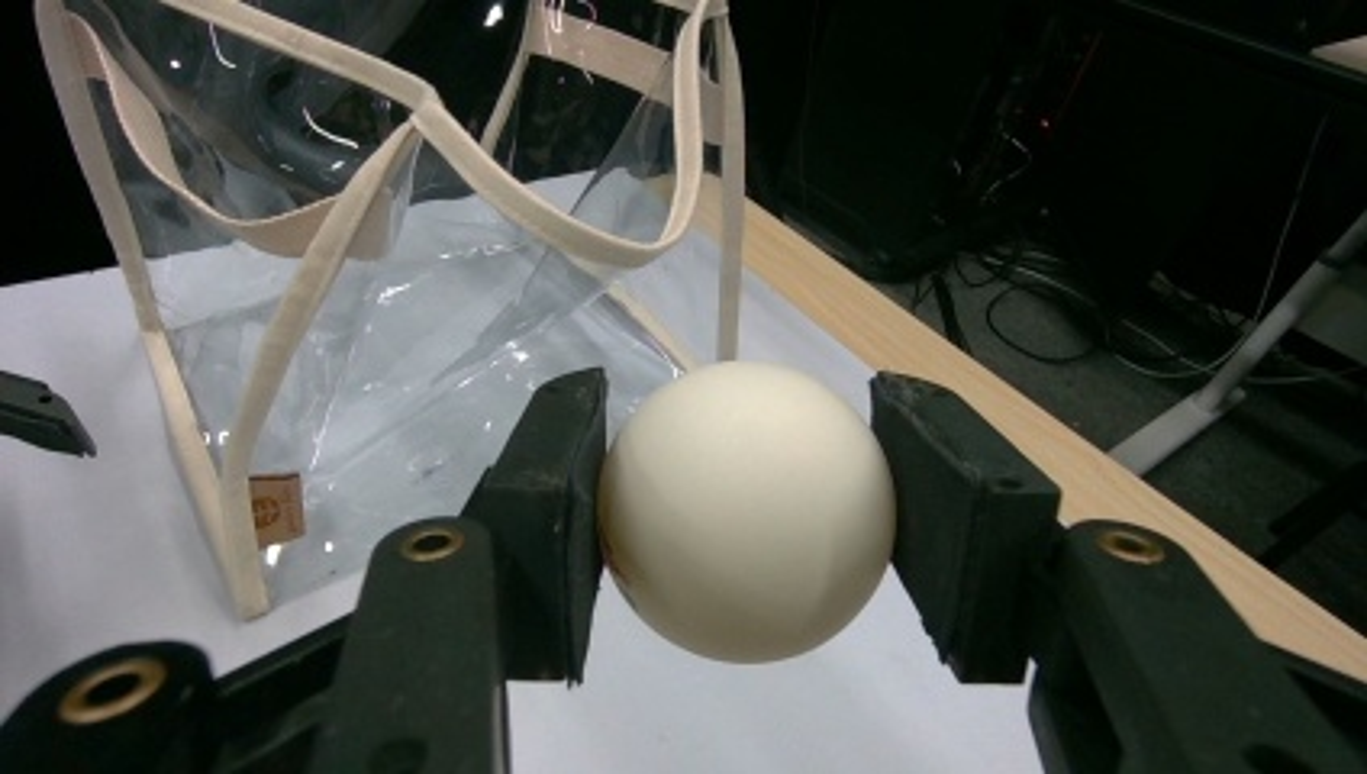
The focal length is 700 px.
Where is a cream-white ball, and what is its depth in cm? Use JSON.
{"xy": [743, 507], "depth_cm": 8.2}
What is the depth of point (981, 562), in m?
0.07
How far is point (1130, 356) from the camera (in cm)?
155.3
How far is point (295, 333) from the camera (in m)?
0.24
